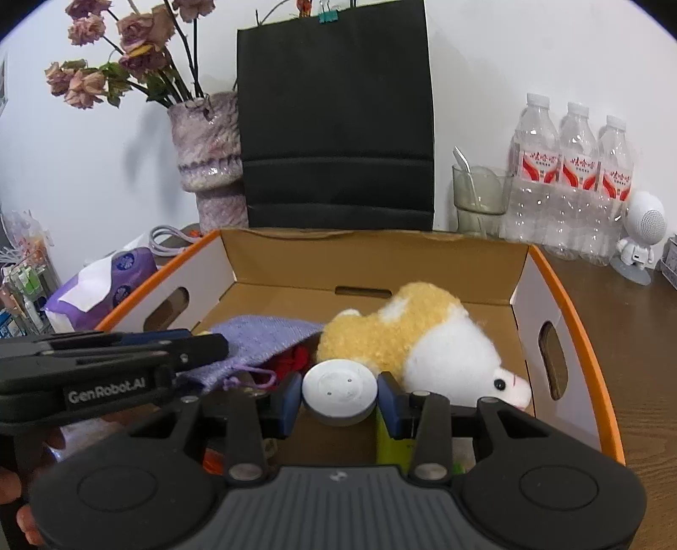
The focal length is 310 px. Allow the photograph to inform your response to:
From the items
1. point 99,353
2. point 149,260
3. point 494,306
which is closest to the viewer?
point 99,353

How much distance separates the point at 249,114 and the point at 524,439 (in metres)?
0.43

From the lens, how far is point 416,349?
0.547 ft

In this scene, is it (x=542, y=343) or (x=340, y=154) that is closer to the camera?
(x=542, y=343)

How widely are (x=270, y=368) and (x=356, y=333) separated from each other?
0.06 meters

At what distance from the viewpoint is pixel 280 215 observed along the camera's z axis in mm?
412

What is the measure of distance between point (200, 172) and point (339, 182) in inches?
8.51

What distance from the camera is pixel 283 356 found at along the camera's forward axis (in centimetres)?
20.4

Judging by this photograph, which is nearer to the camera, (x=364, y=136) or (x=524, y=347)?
(x=524, y=347)

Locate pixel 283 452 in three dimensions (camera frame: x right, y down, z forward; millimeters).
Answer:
(-36, 95, 184)

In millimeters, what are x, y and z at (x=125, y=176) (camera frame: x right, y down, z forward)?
(-549, -330, 618)

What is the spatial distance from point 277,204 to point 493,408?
15.23 inches

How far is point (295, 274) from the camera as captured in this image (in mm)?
332

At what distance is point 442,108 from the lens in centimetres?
36.2

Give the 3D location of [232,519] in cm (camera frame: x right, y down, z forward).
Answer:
(-1.8, 3.6, 4.2)

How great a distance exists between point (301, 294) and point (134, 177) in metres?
0.63

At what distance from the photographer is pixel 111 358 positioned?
9.3 cm

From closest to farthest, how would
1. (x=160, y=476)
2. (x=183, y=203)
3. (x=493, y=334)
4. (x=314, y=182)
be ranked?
(x=160, y=476) < (x=493, y=334) < (x=314, y=182) < (x=183, y=203)

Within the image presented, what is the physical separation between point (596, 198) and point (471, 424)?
418 millimetres

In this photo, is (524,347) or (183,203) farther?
(183,203)

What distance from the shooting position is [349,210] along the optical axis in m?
0.38

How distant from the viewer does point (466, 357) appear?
0.489ft

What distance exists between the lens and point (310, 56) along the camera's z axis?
0.942ft
